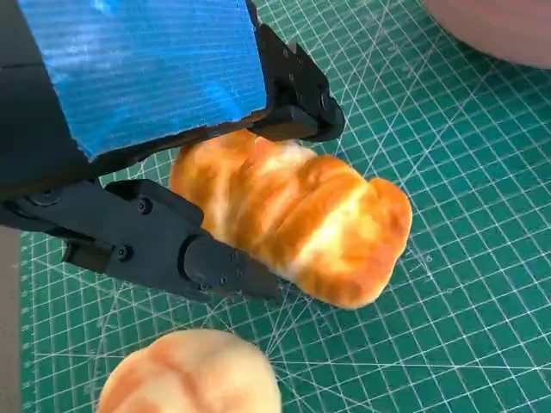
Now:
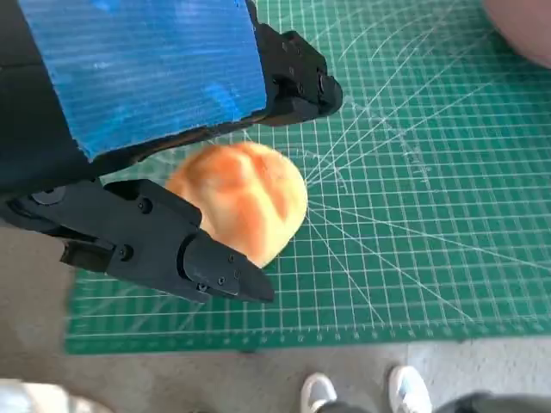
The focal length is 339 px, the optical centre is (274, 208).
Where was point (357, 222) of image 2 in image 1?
[359, 369]
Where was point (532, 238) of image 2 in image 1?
out of view
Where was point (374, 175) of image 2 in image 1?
hidden
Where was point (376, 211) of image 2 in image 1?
[379, 343]
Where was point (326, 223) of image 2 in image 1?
[319, 384]
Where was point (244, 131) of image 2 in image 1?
hidden
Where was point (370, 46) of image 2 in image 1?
hidden
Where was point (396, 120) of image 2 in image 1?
hidden
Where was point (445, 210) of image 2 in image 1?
[473, 311]
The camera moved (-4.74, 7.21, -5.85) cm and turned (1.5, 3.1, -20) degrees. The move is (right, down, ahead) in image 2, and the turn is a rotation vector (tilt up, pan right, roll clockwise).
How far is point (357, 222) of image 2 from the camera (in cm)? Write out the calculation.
Same point in image 1: (359, 369)
Lens distortion: small
With the camera's turn undone = (359, 369) rotated by (-1.5, -3.1, 20) degrees = (279, 395)
Shift in y = 395 − 222 = 173 px
Pixels from centre = 395 − 208 = 187 px
Depth = (focal length × move down − pixels from centre × move ahead) / shift = (339 × 7.21 − 187 × (-5.85)) / 173 = (2444.19 − (-1093.95)) / 173 = 3538.14 / 173 = 20.5 cm
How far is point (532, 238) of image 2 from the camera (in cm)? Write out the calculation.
Same point in image 1: out of view, so can't triangulate
Depth by eye ≈ 19.8 cm
